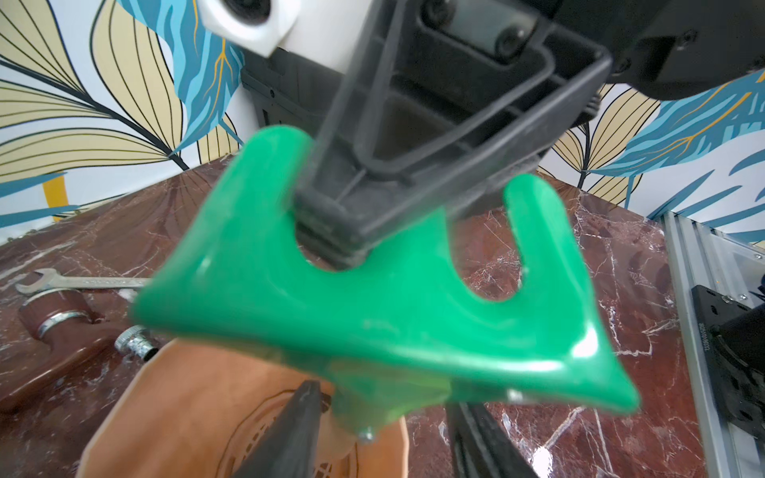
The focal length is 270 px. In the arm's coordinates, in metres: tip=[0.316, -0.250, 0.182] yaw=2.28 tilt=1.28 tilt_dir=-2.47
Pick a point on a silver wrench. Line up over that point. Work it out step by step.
Silver wrench: at (83, 282)
Where the gripper would land: (382, 389)
Gap right in the picture ≈ -0.293 m
Gap up in the picture ≈ 0.138 m
Picture right, in the arm's axes = (cos(yaw), sin(yaw)) = (cos(2.28), sin(2.28)) = (-0.651, 0.759)
Picture up, in the arm's axes = (-sin(yaw), cos(yaw)) = (-0.759, -0.651)
Move = gap right · picture right + gap up · picture up = -0.293 · (-0.651, 0.759) + 0.138 · (-0.759, -0.651) = (0.086, -0.312) m
New position = tip + move = (0.316, -0.250) + (0.086, -0.312) = (0.402, -0.562) m
Length of the move = √(0.086² + (-0.312)²) = 0.324 m
Lined up before the move (within 0.02 m)? 0.324 ≥ 0.02, so no
